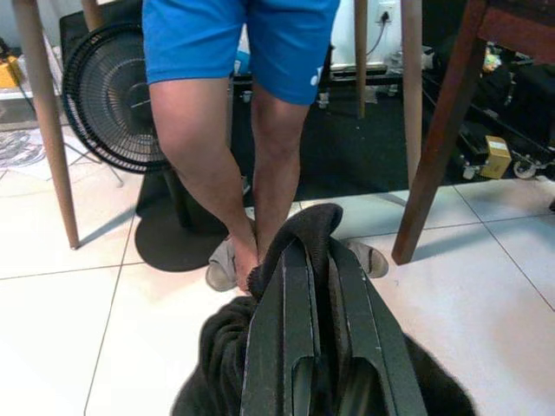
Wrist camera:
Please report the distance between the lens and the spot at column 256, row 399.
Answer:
0.063 m
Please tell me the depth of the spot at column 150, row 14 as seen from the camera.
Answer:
0.500 m
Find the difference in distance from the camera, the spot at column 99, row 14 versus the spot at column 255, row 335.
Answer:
1.012 m
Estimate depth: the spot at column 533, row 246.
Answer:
1.006 m
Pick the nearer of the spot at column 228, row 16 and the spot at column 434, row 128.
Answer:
the spot at column 228, row 16
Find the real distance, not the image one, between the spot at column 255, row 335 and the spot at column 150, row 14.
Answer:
0.551 m
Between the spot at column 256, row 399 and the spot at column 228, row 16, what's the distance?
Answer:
0.549 m
